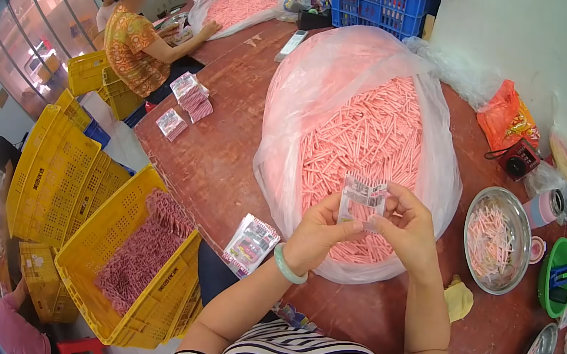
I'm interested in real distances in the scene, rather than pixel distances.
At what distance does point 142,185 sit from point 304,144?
0.707m

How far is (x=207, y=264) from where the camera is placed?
0.541 metres

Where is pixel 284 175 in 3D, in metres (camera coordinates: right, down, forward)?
(0.001, -0.002, 0.412)

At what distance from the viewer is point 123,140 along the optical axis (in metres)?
1.736

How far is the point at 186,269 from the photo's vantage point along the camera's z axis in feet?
2.053

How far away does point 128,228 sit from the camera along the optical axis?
2.503 ft

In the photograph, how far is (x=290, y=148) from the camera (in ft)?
1.364

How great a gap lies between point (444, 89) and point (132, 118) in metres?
1.800

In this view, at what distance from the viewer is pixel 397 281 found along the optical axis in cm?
37.7

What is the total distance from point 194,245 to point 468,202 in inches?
30.30

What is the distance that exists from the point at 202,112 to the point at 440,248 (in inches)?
28.19

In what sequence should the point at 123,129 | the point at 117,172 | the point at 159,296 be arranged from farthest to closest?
the point at 123,129, the point at 117,172, the point at 159,296

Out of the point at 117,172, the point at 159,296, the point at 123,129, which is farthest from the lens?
the point at 123,129

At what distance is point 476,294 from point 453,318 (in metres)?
0.096

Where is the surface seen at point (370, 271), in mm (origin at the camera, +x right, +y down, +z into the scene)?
(149, 165, 351)

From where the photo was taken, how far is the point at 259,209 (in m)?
0.486

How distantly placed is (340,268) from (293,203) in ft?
0.477

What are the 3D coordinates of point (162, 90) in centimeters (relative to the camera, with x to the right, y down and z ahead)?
(-62.0, -43.1, 96.9)

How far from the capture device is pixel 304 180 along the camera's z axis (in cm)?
43.7

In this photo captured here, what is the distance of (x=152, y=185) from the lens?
2.748 feet

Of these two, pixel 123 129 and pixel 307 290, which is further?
pixel 123 129

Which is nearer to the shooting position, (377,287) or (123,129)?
(377,287)
